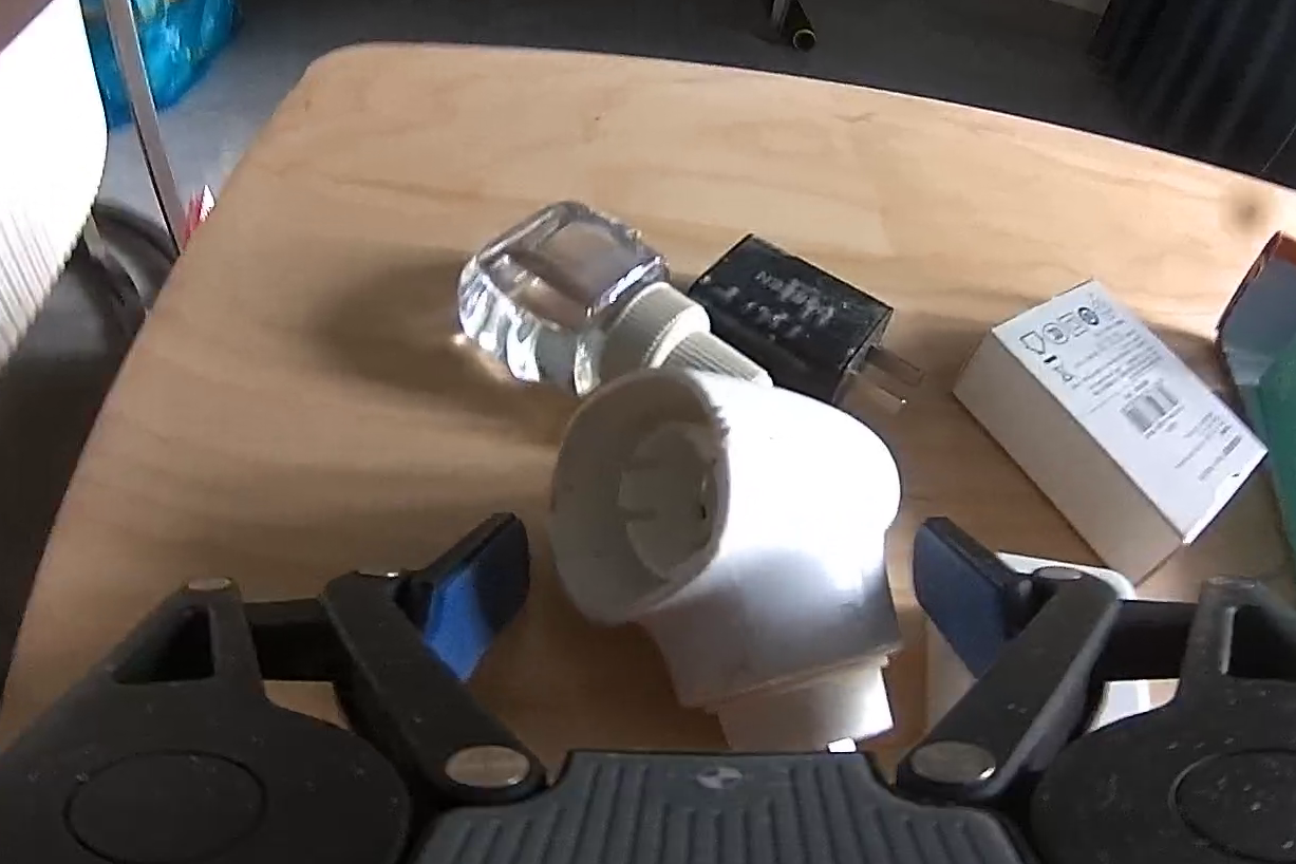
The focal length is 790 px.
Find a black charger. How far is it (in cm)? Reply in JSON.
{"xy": [797, 318], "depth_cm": 19.5}
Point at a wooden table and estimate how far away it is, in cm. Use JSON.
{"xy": [391, 138], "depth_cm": 25.0}
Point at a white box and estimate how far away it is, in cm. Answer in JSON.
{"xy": [1109, 424], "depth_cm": 18.0}
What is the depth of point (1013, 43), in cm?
136.9
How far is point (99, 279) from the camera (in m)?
0.603
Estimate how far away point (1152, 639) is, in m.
0.079
